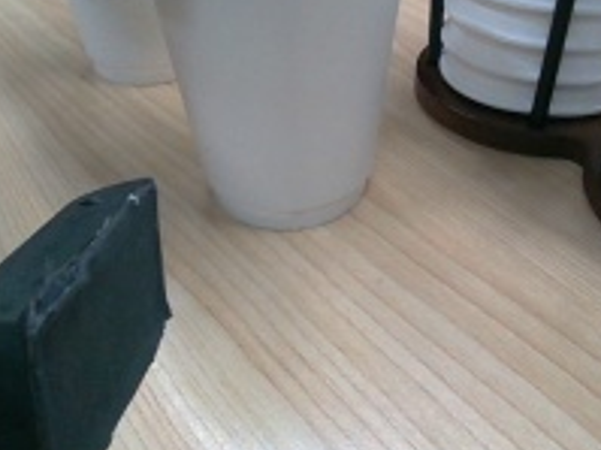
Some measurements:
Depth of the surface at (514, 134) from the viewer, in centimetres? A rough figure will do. 25 cm
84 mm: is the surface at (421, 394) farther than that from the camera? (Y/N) Y
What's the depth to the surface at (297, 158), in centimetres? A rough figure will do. 21 cm
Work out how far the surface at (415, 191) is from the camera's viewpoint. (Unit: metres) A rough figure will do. 0.24 m
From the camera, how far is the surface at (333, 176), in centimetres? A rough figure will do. 22 cm
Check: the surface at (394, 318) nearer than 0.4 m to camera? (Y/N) Y
